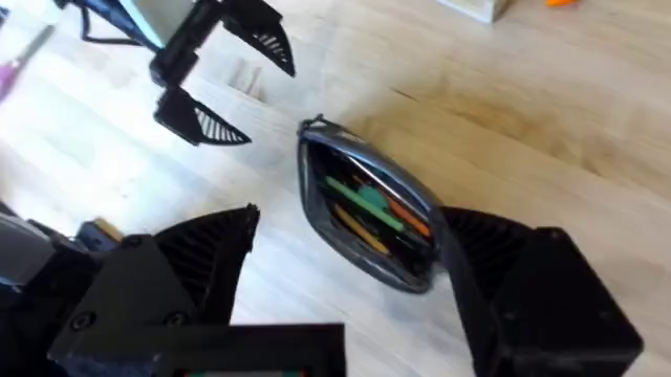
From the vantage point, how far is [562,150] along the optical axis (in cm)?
42.3

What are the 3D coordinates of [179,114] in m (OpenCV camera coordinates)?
(-0.169, -0.072, 0.403)

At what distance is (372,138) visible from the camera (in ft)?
1.63

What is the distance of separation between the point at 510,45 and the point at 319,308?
0.40m

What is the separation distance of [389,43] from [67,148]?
57.7 centimetres

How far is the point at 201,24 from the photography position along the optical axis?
394 mm

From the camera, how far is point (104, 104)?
0.66 m

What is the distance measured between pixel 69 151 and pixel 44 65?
0.20 m

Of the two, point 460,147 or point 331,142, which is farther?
point 460,147

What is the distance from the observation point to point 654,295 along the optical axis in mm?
371

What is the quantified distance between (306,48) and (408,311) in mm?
385

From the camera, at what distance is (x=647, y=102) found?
0.41 metres

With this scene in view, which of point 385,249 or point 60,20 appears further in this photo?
point 60,20

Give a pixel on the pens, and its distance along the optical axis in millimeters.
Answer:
[368,206], 421 millimeters

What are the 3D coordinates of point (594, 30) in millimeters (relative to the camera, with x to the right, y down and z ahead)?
(293, -175, 439)

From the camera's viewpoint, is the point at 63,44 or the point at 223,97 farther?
the point at 63,44

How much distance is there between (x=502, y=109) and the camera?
1.484ft

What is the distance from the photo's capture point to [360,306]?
18.08 inches
